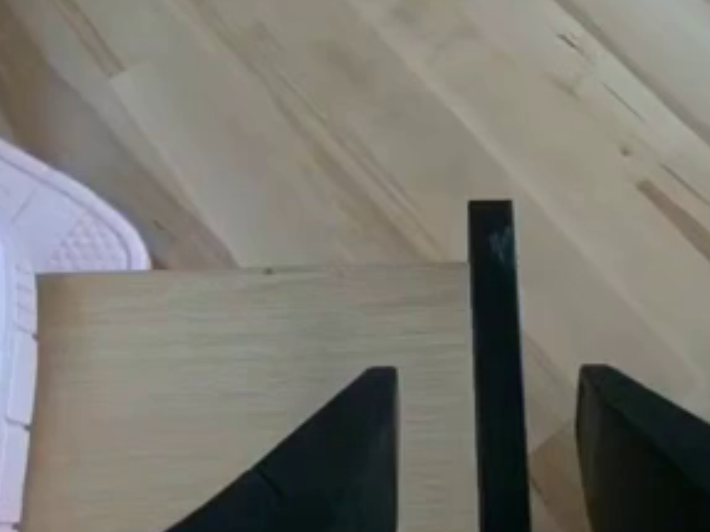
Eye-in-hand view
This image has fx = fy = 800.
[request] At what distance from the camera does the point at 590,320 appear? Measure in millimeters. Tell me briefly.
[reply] The camera is 372 mm from the point at 590,320.
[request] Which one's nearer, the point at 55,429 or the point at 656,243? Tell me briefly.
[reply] The point at 55,429, by the look of it.
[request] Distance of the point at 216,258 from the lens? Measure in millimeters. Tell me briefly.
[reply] 409 mm, roughly.
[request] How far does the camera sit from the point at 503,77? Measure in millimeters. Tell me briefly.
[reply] 428 mm or so.
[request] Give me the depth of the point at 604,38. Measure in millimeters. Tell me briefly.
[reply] The depth is 429 mm.
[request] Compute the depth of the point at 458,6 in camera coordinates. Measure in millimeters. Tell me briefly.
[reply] Approximately 450 mm.
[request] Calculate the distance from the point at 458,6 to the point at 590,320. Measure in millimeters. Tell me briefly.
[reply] Roughly 197 mm in a straight line.
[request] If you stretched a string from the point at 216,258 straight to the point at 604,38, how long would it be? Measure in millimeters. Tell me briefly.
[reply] That's roughly 241 mm.
